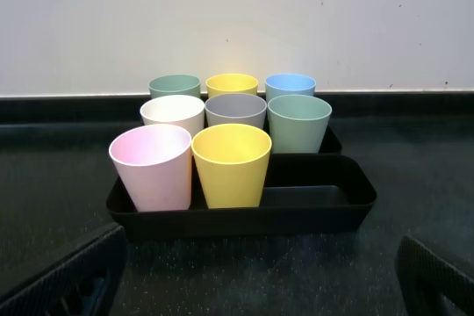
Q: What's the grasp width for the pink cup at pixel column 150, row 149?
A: ~63 millimeters
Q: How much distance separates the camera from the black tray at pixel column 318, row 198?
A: ~328 millimeters
